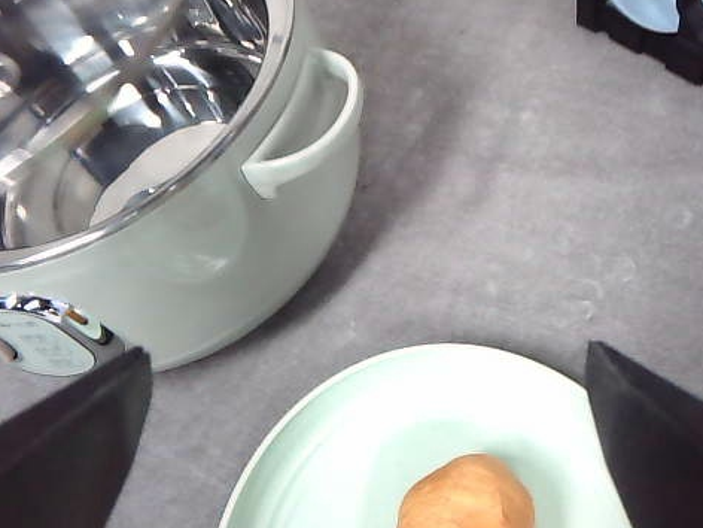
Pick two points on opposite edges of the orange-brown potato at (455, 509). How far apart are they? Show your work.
Physical size ≈ 5.2 cm
Endpoints: (399, 509), (533, 509)
Apparent size = 533 - 399 = 134 px
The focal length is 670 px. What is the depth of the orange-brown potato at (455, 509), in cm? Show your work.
Distance from the camera = focal length × physical size / apparent size = 670 × 5.2 / 134 = 26.0 cm
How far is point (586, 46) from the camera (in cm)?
43.7
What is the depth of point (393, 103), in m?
0.451
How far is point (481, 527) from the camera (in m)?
0.247
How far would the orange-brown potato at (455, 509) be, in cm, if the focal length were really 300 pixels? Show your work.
Distance from the camera = focal length × physical size / apparent size = 300 × 5.2 / 134 = 11.6 cm
